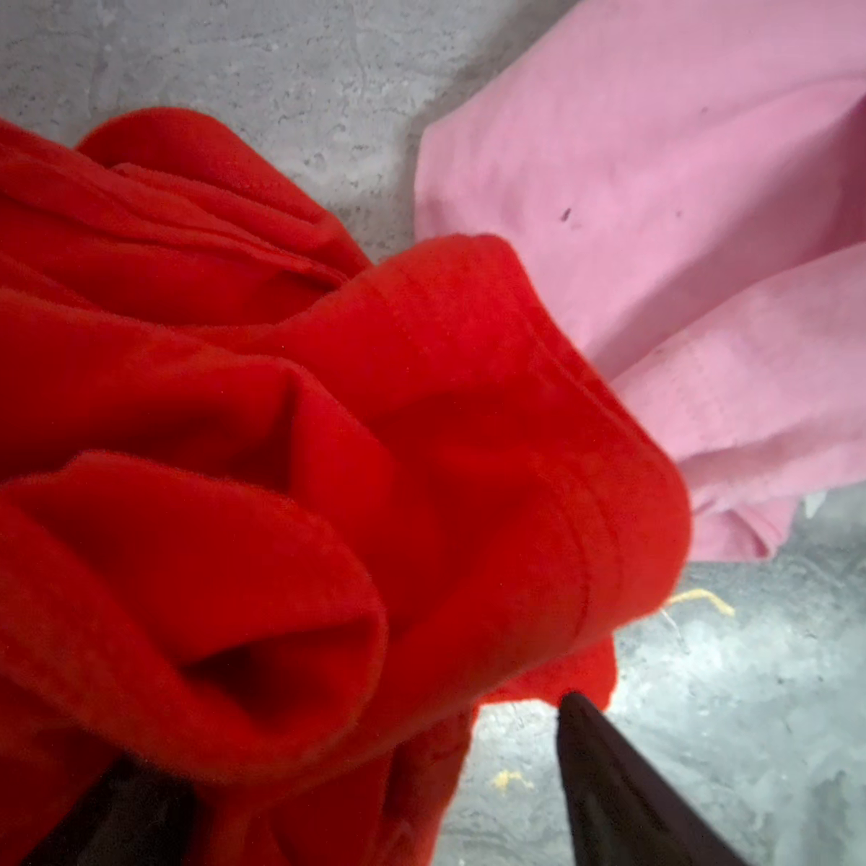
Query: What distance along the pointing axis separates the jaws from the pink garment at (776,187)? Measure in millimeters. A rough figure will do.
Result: 57 millimetres.
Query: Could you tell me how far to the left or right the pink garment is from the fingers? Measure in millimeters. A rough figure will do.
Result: Right: 90 millimetres.
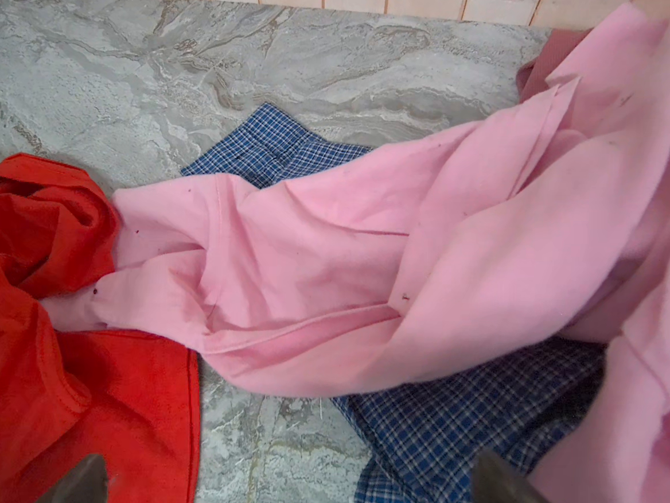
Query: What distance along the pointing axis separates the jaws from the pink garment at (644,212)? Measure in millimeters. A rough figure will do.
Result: 57 millimetres.
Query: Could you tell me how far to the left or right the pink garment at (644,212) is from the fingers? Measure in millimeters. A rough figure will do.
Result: Right: 118 millimetres.
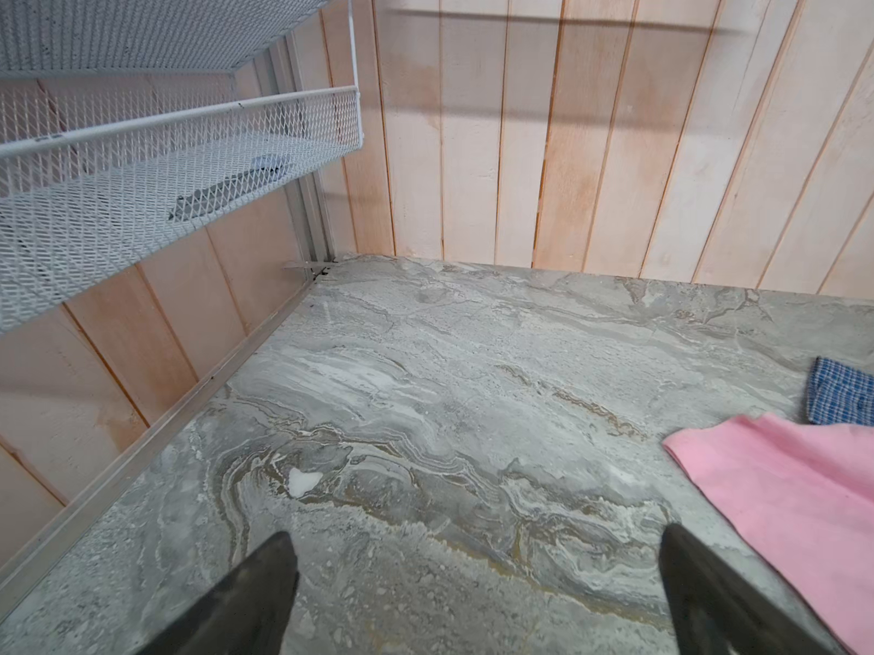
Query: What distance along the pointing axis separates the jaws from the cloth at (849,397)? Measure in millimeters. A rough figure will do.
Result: 166 millimetres.
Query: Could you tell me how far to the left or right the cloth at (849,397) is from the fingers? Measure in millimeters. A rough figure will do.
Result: Right: 287 millimetres.
